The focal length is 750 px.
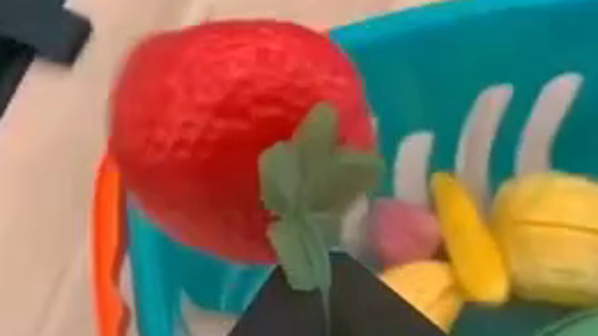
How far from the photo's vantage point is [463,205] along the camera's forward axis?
0.286 metres

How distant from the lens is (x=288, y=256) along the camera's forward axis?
9.8 centimetres

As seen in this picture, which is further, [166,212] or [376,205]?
[376,205]

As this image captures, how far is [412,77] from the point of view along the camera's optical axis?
9.82 inches

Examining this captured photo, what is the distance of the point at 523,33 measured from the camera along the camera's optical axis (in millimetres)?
247

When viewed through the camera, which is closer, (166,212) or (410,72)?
(166,212)

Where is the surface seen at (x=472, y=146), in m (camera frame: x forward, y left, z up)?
(0.293, -0.066, 0.009)

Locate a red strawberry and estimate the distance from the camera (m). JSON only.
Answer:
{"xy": [221, 164], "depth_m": 0.107}

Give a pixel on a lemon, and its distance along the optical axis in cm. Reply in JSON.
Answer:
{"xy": [566, 235], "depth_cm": 26.9}

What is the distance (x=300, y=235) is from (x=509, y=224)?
0.190 metres

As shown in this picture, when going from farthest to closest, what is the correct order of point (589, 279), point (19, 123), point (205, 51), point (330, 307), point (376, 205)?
point (19, 123), point (376, 205), point (589, 279), point (205, 51), point (330, 307)

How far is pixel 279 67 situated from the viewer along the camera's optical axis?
10.8 cm

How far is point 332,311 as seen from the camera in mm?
86

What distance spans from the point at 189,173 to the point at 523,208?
0.194 m

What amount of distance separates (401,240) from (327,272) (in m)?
0.186

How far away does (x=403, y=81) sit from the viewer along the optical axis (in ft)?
0.820

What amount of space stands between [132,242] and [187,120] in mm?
103

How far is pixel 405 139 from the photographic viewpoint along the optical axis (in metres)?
0.280

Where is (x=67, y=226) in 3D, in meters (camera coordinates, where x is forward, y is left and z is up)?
(0.298, 0.094, -0.024)
